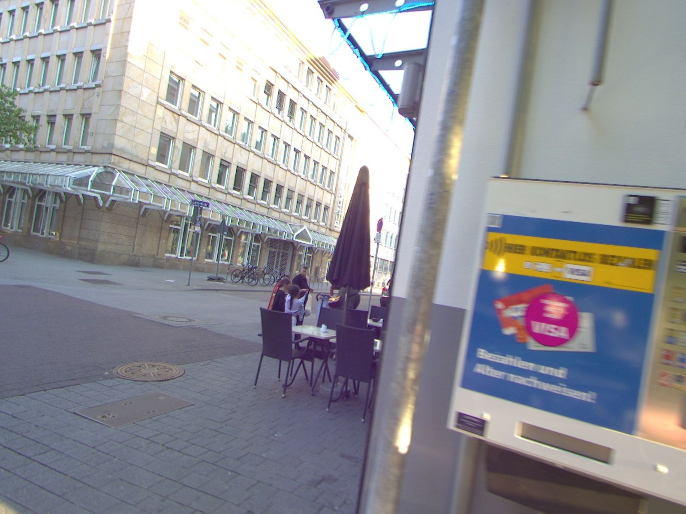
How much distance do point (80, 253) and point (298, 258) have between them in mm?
16788

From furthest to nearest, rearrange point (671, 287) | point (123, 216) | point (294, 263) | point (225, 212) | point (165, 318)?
point (294, 263), point (225, 212), point (123, 216), point (165, 318), point (671, 287)

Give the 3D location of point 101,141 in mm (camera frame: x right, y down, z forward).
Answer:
(-11176, -5144, 19799)

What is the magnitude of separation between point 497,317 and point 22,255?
73.8 feet

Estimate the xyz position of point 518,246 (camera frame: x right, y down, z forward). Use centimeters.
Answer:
(70, -4, 168)

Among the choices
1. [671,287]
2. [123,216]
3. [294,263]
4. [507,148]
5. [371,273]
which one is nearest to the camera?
[671,287]

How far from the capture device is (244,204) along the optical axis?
27657mm

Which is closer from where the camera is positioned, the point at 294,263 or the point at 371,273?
the point at 371,273

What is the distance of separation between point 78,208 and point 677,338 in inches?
913

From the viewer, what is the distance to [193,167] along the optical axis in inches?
932

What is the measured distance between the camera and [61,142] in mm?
21516

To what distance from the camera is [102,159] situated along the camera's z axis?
64.4 feet

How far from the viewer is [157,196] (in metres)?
19.9

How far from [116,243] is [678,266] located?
72.3 feet

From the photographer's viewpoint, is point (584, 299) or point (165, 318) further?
point (165, 318)

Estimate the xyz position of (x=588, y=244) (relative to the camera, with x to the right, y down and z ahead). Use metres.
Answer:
(0.94, -0.04, 1.61)

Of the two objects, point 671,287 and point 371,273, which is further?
point 371,273

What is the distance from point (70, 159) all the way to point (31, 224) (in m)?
4.35

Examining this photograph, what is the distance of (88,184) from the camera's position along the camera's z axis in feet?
59.2

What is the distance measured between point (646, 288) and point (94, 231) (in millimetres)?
21917

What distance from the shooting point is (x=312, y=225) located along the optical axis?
35.7 m

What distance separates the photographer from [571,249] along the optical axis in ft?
5.30

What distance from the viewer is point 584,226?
159 cm
